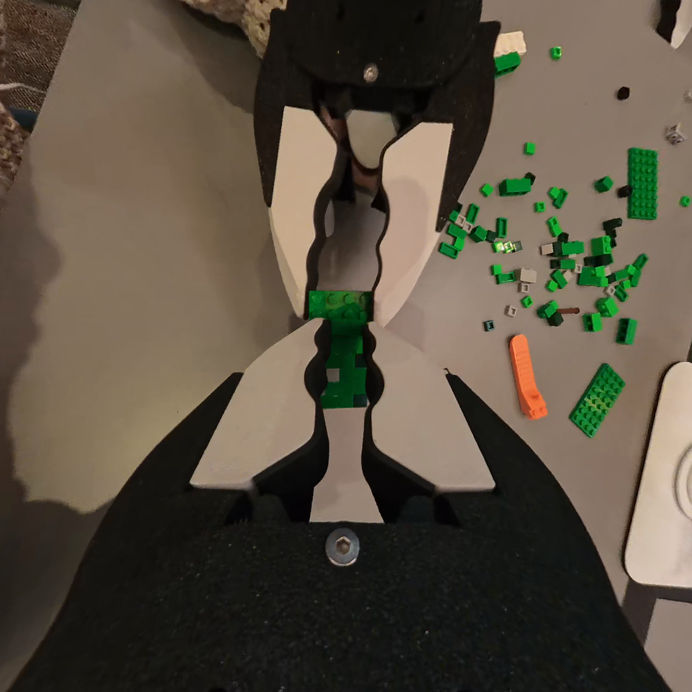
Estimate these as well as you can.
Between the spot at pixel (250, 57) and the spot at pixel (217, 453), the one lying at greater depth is the spot at pixel (250, 57).
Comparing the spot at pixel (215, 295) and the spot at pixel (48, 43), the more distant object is the spot at pixel (48, 43).
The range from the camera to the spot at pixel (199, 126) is 18.6 cm.
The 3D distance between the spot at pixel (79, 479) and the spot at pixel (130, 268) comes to 13.2 cm.
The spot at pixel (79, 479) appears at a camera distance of 17.6 cm.
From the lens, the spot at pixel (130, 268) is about 17.9 cm away.
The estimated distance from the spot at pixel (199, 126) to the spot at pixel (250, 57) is 5.9 cm.
